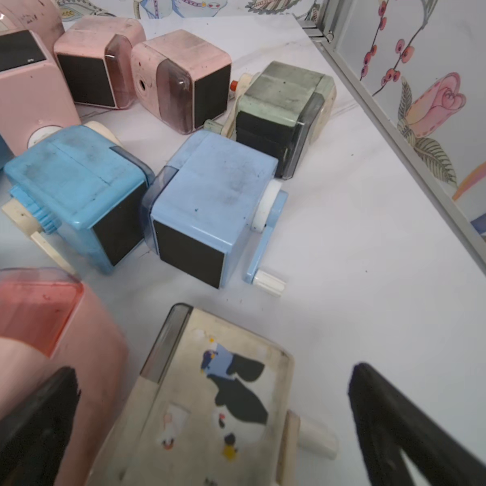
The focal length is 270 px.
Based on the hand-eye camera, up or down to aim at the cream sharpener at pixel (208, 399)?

Aiming the end effector at the cream sharpener at pixel (208, 399) requires, in the camera image, a move down.

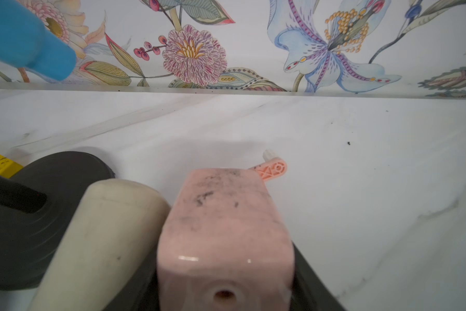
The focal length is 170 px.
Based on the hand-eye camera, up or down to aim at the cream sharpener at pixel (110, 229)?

Aiming the end effector at the cream sharpener at pixel (110, 229) requires, in the camera image, a move up.

